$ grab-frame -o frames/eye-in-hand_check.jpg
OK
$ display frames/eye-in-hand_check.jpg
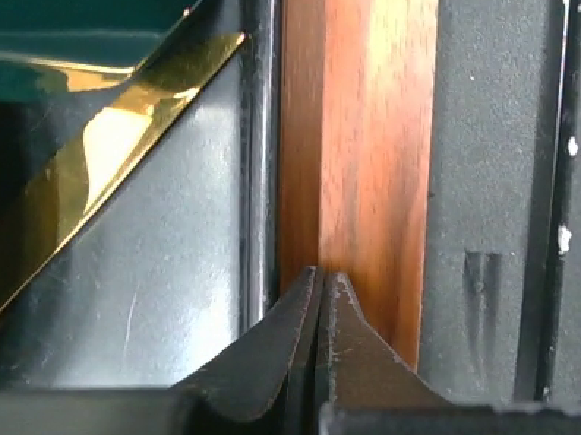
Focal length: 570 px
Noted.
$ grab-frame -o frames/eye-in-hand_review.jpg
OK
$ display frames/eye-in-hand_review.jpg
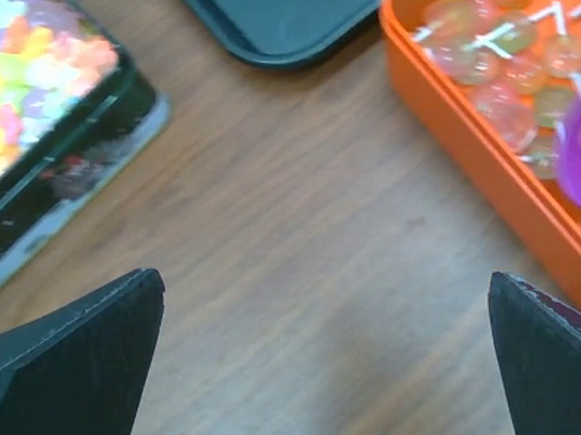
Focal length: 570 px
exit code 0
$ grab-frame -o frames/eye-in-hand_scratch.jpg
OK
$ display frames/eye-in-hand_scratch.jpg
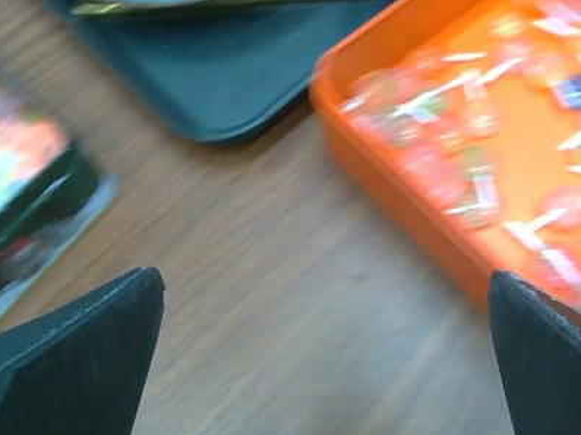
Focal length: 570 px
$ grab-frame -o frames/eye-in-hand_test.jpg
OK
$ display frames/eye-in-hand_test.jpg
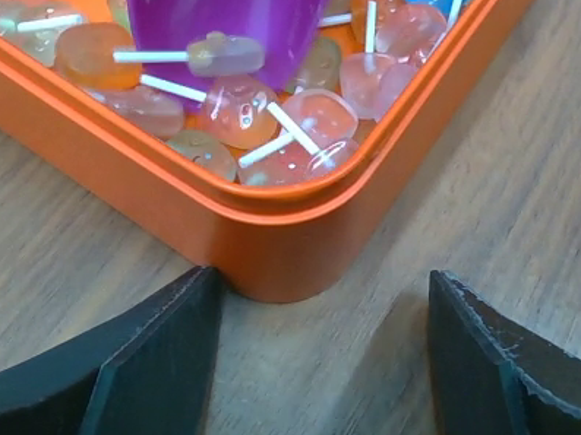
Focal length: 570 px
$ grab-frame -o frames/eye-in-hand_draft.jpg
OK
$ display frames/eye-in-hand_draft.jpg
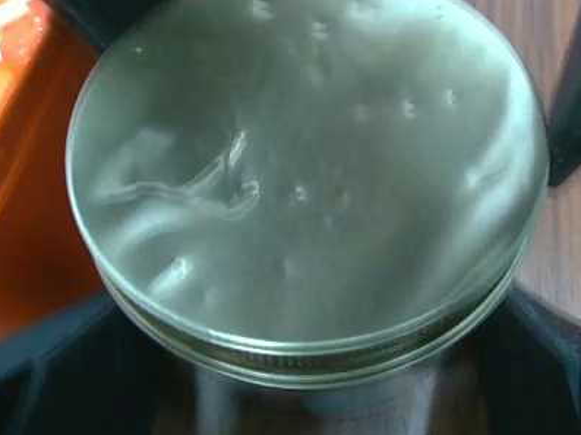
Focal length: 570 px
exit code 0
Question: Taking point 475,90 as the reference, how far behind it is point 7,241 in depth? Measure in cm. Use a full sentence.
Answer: How much farther point 7,241 is than point 475,90 from the camera: 2.2 cm.

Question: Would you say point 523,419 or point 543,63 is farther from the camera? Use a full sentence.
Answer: Between point 523,419 and point 543,63, the more distant from the lens is point 543,63.

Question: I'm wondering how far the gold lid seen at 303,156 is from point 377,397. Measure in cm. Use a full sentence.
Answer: The Euclidean distance from point 377,397 to the gold lid seen at 303,156 measures 7.2 cm.

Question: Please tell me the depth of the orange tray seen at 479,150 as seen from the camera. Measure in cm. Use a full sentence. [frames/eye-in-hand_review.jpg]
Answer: The camera depth at the orange tray seen at 479,150 is 22.5 cm.

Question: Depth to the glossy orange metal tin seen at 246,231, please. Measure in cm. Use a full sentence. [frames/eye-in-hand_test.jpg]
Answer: The distance from the camera to the glossy orange metal tin seen at 246,231 is 11.0 cm.

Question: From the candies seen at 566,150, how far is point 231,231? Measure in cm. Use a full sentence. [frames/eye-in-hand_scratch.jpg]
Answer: The candies seen at 566,150 and point 231,231 are 18.5 cm apart.

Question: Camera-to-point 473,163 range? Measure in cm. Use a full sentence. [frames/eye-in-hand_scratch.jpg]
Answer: Relative to the camera, point 473,163 sits at a depth of 29.7 cm.

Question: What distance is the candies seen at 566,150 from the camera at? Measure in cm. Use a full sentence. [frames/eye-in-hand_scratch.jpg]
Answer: The photo places the candies seen at 566,150 at a depth of 29.3 cm.

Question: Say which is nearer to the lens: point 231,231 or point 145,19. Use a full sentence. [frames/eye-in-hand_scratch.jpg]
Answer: Checking point 231,231 against point 145,19, the one with less depth is point 231,231.

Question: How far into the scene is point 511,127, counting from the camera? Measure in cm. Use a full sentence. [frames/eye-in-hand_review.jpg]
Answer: The depth of point 511,127 is 26.1 cm.

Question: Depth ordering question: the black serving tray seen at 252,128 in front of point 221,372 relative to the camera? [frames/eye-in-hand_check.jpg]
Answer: no

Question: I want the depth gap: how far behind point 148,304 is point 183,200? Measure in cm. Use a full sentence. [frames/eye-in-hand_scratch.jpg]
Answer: Point 183,200 sits deeper in the scene than point 148,304, by 17.3 cm.

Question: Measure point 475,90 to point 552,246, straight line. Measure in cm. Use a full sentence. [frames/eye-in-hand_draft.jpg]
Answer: The 3D distance between point 475,90 and point 552,246 comes to 7.6 cm.

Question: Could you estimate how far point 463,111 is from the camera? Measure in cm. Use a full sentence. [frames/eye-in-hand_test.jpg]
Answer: From the lens, point 463,111 is about 18.2 cm away.

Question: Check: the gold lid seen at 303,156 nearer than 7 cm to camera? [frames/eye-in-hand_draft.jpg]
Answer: no

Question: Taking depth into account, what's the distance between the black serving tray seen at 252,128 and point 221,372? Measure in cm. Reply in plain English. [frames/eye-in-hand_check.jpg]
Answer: Straight-line distance, the black serving tray seen at 252,128 to point 221,372: 8.0 cm.

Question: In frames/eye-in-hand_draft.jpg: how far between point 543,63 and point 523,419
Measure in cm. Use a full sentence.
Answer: Between point 543,63 and point 523,419, the distance is 12.7 cm.

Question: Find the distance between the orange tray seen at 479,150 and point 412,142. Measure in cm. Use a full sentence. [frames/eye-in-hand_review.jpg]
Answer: The distance from the orange tray seen at 479,150 to point 412,142 is 5.4 cm.

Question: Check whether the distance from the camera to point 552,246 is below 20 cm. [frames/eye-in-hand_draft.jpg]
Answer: yes

